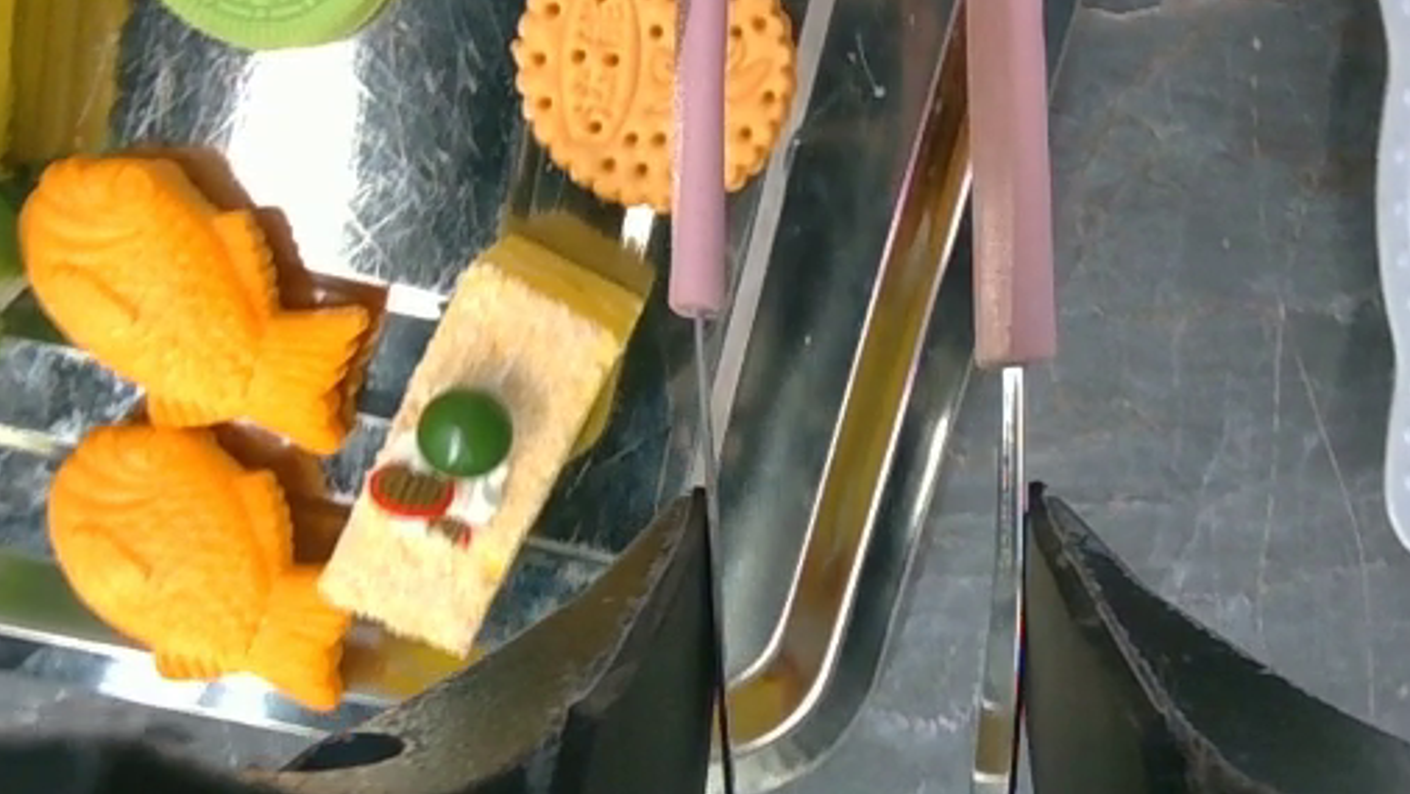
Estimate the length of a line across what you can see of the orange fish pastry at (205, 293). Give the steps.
Actual span ≈ 3.4 cm
Opposite edges: (131, 380), (260, 229)
Span in pixels = √((260 − 131)² + (380 − 229)²) = 199 px
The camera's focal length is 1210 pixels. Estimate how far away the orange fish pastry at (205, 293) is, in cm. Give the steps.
Depth = focal length × actual span / span in pixels = 1210 × 3.4 / 199 = 20.7 cm
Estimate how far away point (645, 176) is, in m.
0.210
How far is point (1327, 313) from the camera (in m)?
0.239
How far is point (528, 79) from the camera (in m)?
0.205
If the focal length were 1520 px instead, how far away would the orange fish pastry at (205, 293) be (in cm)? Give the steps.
Depth = focal length × actual span / span in pixels = 1520 × 3.4 / 199 = 26.0 cm
